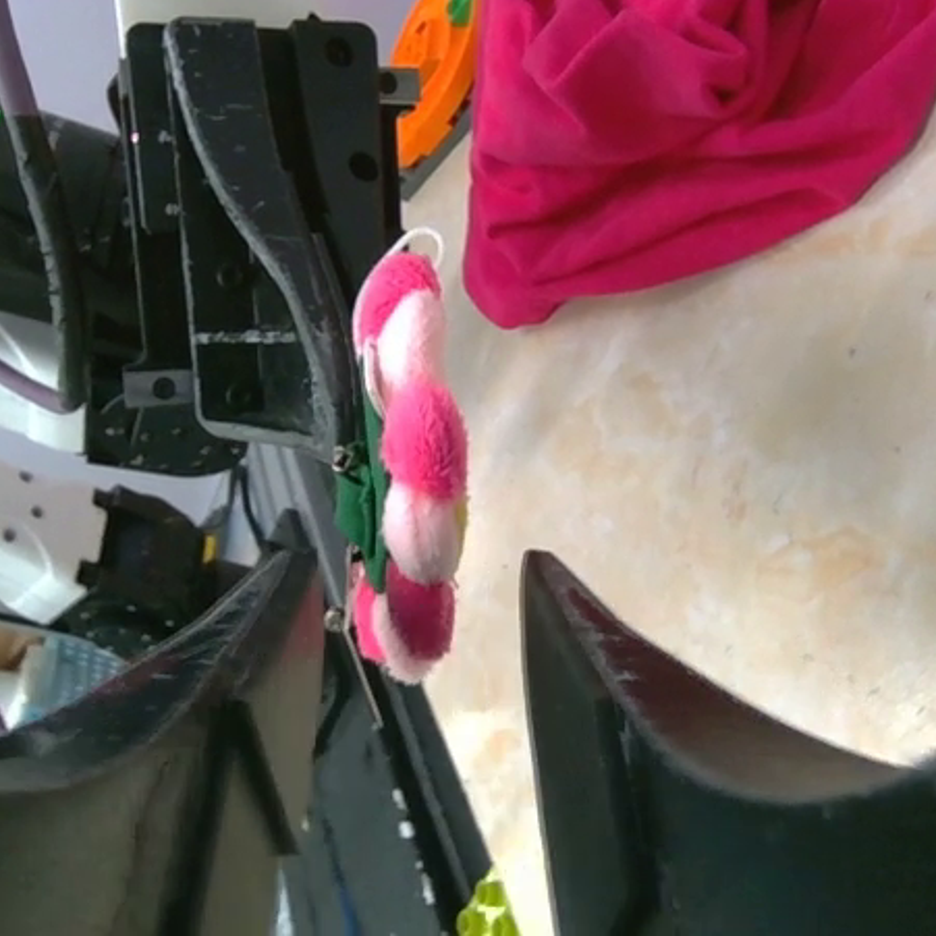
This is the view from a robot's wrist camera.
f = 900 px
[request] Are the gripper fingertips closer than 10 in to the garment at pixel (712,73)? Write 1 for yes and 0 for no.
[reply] 1
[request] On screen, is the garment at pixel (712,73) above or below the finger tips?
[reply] above
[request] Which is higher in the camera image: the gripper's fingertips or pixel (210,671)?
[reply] the gripper's fingertips
